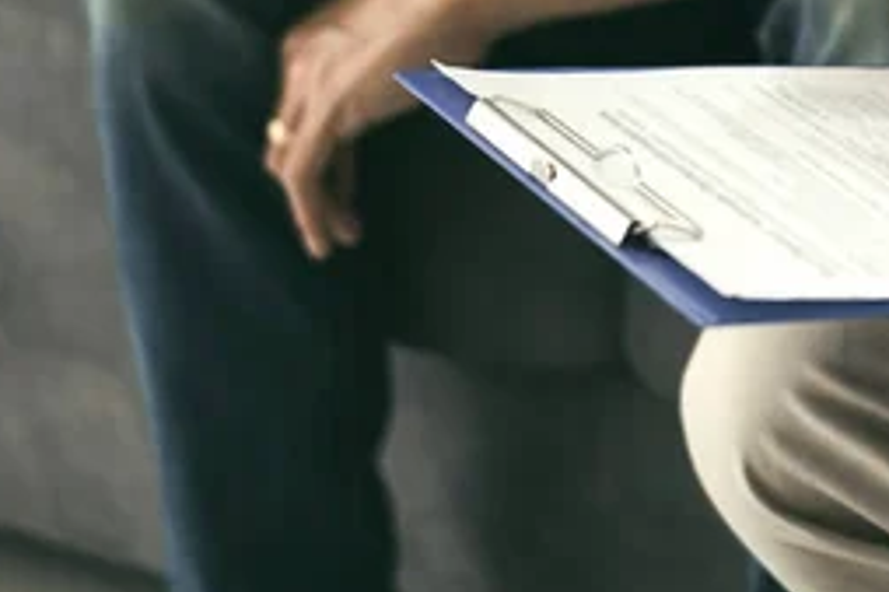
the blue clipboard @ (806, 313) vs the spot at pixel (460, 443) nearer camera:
The blue clipboard @ (806, 313).
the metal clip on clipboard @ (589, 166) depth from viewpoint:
1.16 m.
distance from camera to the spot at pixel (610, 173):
1.16 m.
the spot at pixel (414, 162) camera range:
1.66 m.
